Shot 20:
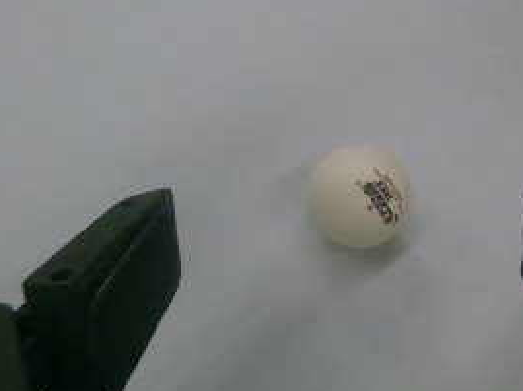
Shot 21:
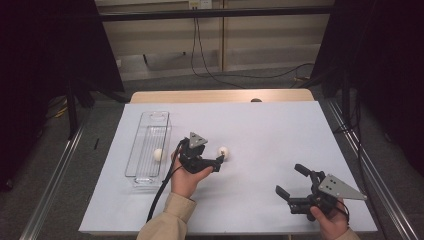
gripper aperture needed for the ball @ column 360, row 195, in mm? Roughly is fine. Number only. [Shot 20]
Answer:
37
